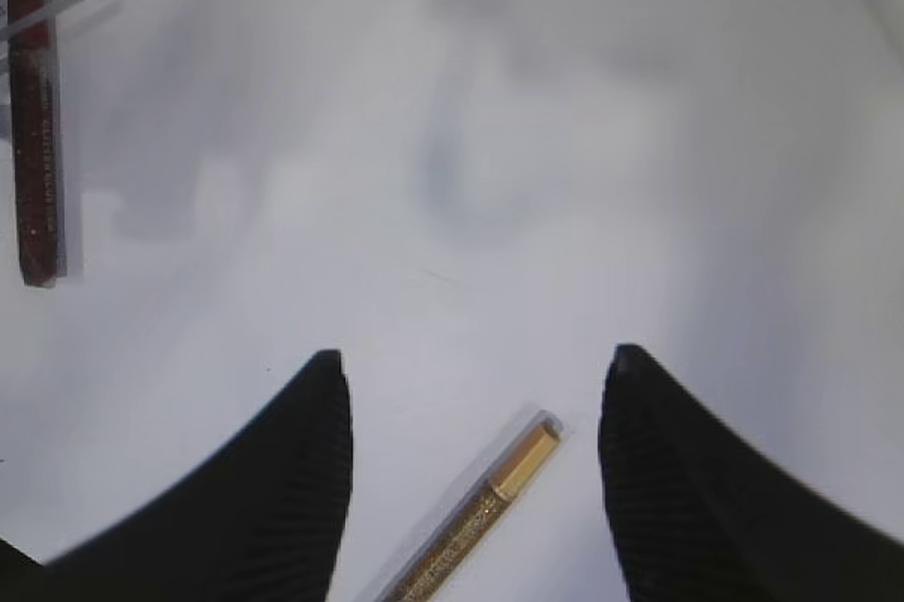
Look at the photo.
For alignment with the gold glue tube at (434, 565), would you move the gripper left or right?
I'm going with left.
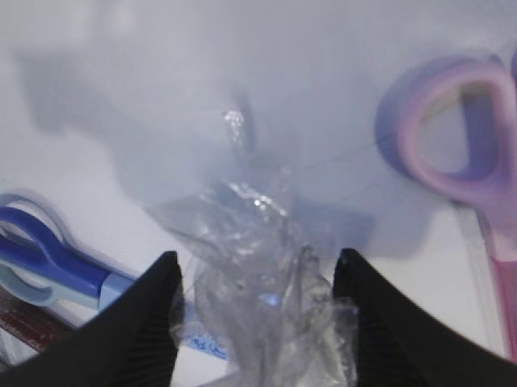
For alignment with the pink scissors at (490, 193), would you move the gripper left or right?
I'm going with right.
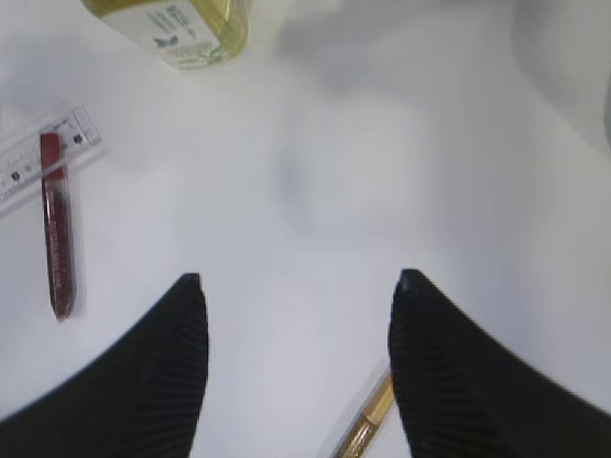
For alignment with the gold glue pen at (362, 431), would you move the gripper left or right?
I'm going with right.
